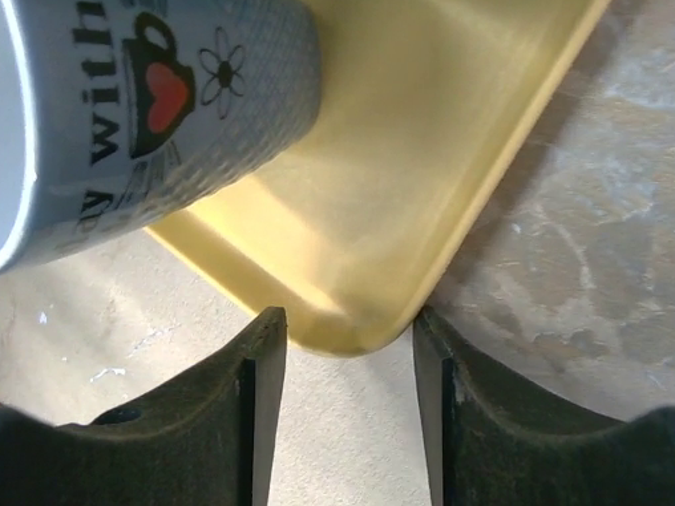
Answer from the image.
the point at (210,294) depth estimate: 19.5 cm.
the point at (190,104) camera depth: 9.1 cm.
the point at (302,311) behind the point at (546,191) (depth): 4.0 cm.
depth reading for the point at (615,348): 12.5 cm.
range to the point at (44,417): 29.1 cm.
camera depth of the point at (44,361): 27.3 cm.
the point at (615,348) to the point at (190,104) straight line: 11.1 cm.
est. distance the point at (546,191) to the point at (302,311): 8.1 cm.
